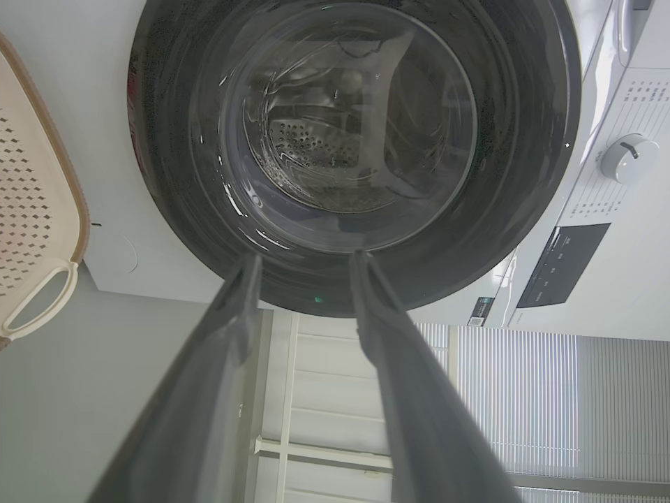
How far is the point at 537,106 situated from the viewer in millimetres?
346

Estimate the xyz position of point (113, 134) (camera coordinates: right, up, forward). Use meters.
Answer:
(-0.295, 0.156, 0.429)

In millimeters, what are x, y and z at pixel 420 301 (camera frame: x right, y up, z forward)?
(119, -70, 497)

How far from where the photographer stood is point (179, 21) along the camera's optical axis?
1.045 feet

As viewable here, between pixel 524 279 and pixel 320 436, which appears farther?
pixel 320 436

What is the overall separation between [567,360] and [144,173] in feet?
7.28

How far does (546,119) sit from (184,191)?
16.43 inches

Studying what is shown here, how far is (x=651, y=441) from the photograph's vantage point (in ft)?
5.93

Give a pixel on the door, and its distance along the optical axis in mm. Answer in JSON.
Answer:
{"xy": [516, 140], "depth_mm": 371}

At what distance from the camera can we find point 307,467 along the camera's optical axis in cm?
189.5

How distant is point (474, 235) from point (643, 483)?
7.495ft

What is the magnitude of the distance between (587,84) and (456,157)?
0.15 metres

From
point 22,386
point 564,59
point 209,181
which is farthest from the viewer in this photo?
point 22,386

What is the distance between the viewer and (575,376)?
1894mm

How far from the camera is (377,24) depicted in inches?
14.26

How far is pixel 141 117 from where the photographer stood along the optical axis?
37.5 cm

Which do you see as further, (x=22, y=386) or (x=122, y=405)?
(x=122, y=405)

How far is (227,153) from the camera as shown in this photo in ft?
1.45
